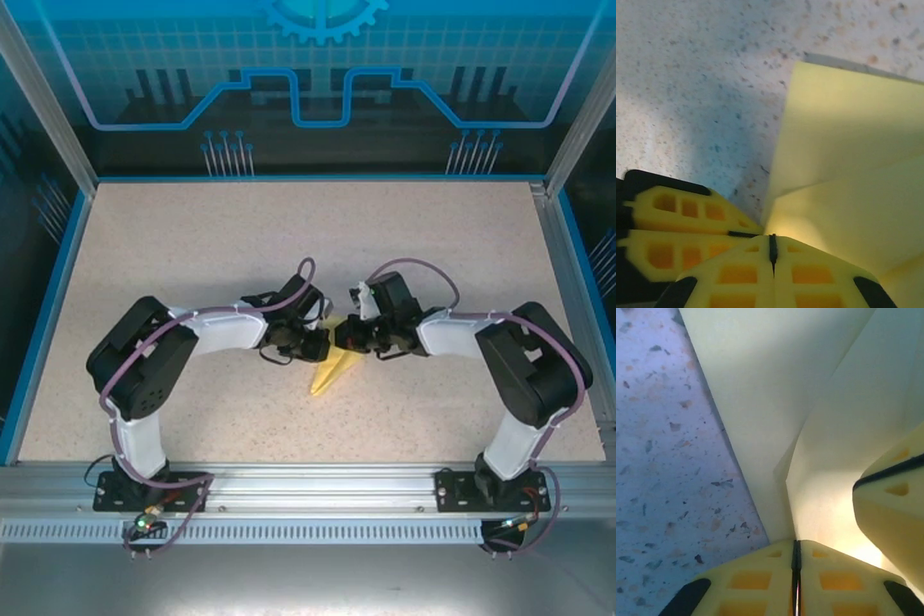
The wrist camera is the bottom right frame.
1. lateral delta fingertips to the creased paper at [844, 417]
Roughly is fine. Say it as you would aloud.
right: two centimetres
2. End effector frame, image vertical: up or down toward the creased paper at [844, 417]?
up
3. The creased paper at [844, 417]: still ahead of the fingertips after they advance 4 centimetres in the direction they face?
no
